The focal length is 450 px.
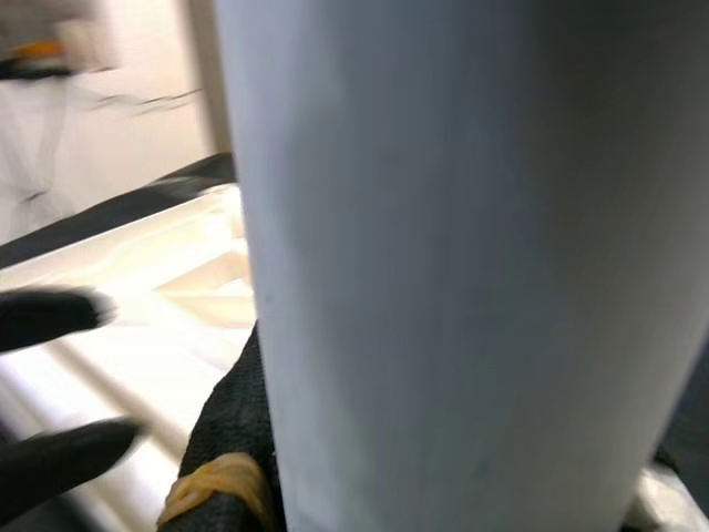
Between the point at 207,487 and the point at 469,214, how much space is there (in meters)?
0.051

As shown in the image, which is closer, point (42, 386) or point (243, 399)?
point (243, 399)

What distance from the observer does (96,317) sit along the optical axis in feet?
0.613

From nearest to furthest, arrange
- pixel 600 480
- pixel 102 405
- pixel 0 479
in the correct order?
pixel 600 480
pixel 0 479
pixel 102 405

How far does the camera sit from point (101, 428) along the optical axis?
0.145 meters

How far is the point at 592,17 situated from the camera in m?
0.037

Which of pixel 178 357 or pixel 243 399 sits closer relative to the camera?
pixel 243 399

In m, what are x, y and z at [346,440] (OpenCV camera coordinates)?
(-0.001, 0.024, 0.058)

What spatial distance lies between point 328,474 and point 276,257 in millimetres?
32

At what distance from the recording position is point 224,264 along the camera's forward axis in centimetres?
37.9

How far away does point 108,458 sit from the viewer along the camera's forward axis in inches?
5.58

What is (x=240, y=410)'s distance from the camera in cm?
7.0

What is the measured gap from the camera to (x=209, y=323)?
11.78 inches

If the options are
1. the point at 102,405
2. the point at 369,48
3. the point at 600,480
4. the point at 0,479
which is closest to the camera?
the point at 369,48

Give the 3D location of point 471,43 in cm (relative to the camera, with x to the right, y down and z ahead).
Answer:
(1.0, -1.8, 3.8)

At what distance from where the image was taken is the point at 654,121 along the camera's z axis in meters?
0.040

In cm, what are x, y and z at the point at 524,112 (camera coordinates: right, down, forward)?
(1.5, -1.3, 3.9)

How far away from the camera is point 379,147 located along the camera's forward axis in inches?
1.68

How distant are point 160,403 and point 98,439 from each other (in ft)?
0.358

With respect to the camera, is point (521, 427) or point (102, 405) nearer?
point (521, 427)

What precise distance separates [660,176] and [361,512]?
5.5 cm

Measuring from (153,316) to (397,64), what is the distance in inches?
12.26
